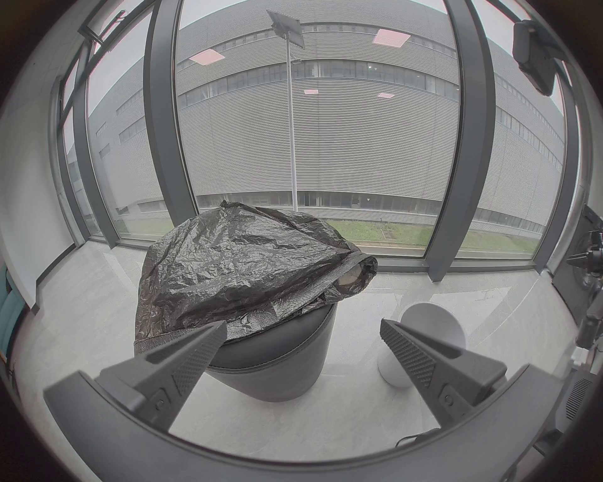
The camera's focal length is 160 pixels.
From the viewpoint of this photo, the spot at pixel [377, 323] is 595 mm away.
